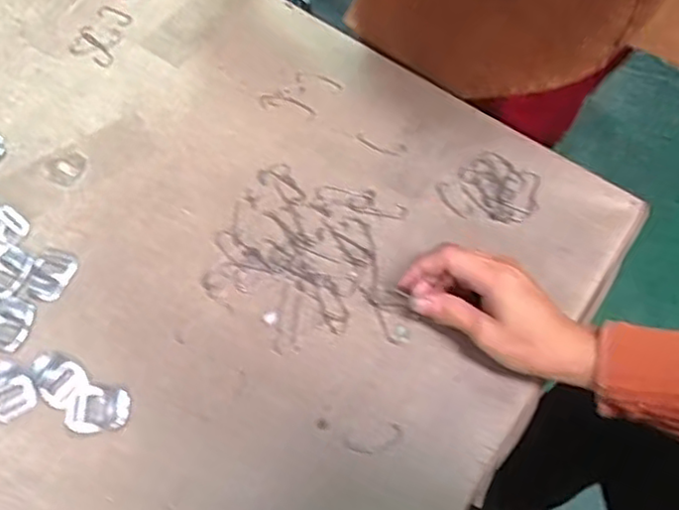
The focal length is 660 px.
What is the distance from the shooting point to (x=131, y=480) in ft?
1.402

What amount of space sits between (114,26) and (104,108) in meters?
0.092

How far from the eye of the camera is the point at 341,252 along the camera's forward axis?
0.506 m

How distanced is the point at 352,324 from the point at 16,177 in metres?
0.293

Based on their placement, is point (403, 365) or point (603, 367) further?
point (403, 365)

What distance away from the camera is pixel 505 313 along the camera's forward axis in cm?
42.9

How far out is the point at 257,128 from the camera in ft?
1.835

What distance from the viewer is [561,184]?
1.785ft

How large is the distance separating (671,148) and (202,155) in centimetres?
150.1

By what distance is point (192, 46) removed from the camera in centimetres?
59.3

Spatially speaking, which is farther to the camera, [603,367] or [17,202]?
[17,202]

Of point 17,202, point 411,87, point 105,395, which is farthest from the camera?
point 411,87

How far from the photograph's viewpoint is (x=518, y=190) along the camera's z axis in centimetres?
53.7

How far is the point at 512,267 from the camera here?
0.435 metres

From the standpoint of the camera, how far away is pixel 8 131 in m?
0.546

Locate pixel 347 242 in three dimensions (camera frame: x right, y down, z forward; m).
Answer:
(0.006, -0.010, 0.510)

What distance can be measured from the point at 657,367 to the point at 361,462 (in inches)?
7.72

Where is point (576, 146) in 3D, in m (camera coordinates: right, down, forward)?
(0.588, -0.269, 1.631)

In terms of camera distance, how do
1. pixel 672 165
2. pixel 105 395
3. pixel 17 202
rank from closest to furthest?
pixel 105 395 → pixel 17 202 → pixel 672 165

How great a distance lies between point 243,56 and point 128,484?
370 millimetres

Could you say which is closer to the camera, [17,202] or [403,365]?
[403,365]

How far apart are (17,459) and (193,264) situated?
175mm

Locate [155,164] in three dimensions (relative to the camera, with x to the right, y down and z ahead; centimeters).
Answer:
(-15.1, -7.4, 53.8)
